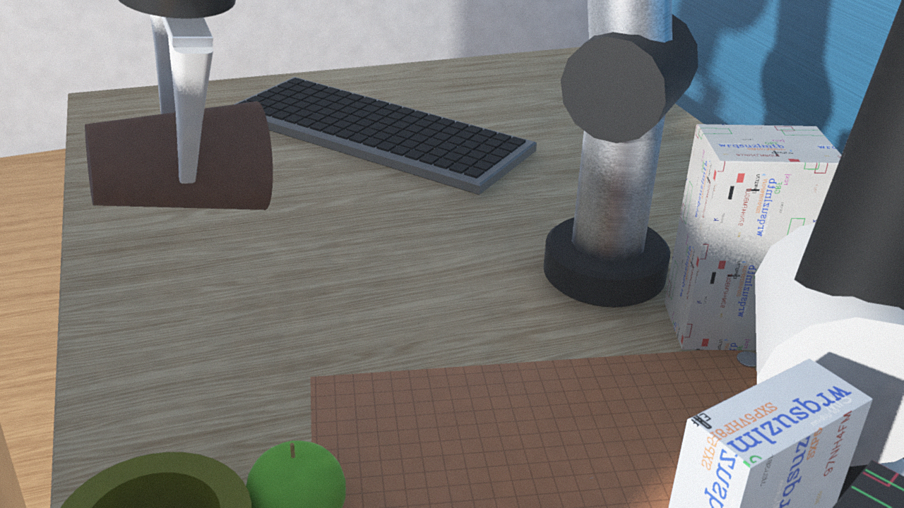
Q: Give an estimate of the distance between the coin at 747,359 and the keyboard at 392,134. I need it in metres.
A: About 0.493 metres.
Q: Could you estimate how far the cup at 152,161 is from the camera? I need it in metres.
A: About 0.572 metres.
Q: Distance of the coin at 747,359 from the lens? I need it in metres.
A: About 0.733 metres.
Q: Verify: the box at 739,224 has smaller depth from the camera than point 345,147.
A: Yes.
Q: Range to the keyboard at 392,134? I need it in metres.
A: About 1.051 metres.
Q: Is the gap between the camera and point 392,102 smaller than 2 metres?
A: Yes.
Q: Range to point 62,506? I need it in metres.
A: About 0.524 metres.
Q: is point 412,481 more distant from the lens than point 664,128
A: No.
